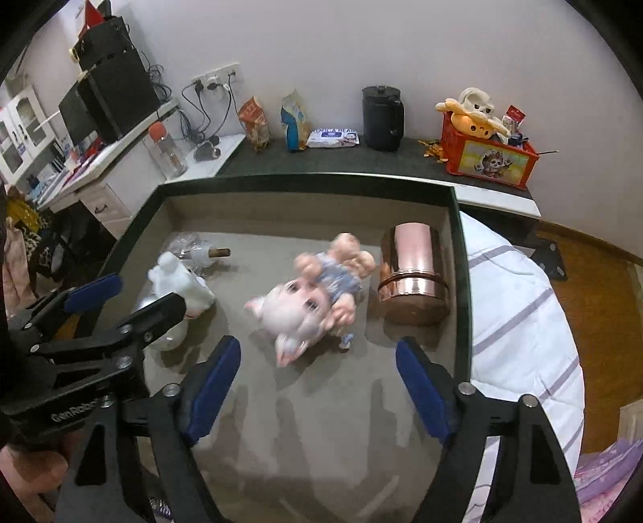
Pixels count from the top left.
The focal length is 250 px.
the spot at pixel (200, 80) behind the spot at pixel (316, 285) (depth) (centimetres): 59.2
3D dist the spot at pixel (316, 285) to the spot at pixel (375, 466) (centimetres): 11.7
depth order the spot at pixel (498, 167) vs the spot at pixel (119, 217) - farther: spot at pixel (119, 217)
the spot at pixel (375, 466) range from camera (centimetres): 11.5
direct distance the spot at pixel (292, 198)–the spot at pixel (200, 80) (centimetres): 105.4
